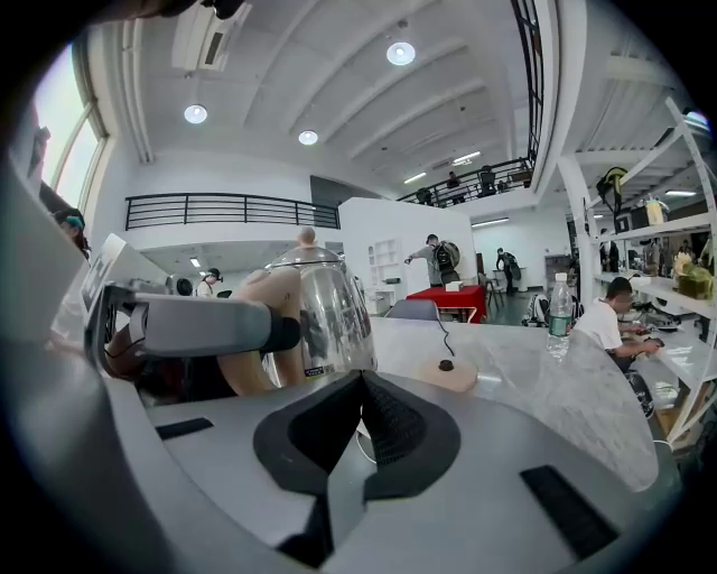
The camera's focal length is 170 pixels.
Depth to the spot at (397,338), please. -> 0.73 metres.
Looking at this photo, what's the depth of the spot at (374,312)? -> 4.41 metres.
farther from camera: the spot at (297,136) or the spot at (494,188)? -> The spot at (297,136).
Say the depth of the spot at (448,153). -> 5.43 metres.
